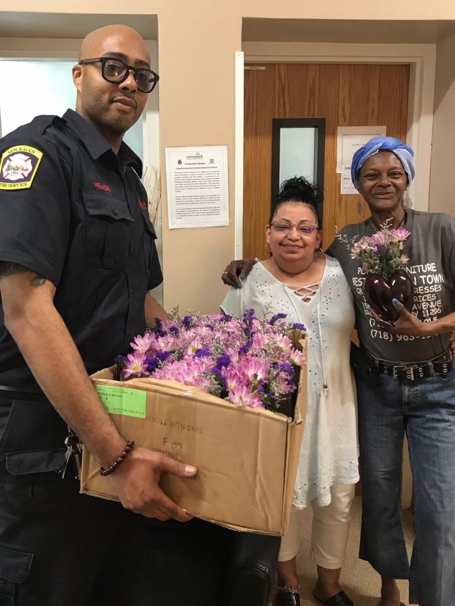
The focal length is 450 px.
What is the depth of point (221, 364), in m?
0.917
